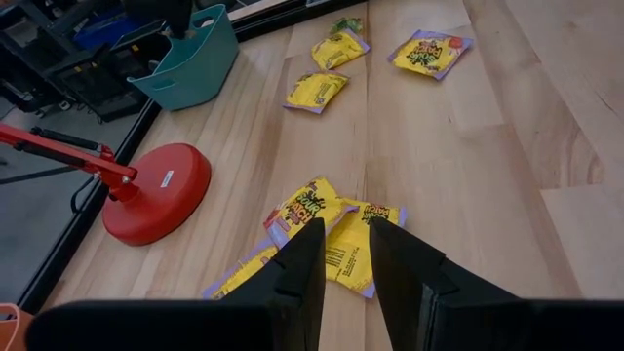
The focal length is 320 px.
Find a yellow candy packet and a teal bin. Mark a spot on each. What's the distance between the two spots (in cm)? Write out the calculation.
Yellow candy packet: pixel (427, 54), depth ≈ 38.5 cm
Teal bin: pixel (182, 84), depth ≈ 49.8 cm
Gap in the image plane ≈ 34.7 cm
Depth gap = 49.8 − 38.5 = 11.3 cm
Total distance = √(gap in the image plane² + depth gap²) = √(34.7² + 11.3²) = 36.5 cm
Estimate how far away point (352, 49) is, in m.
0.461
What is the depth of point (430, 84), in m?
0.366
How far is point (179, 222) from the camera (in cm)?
36.8
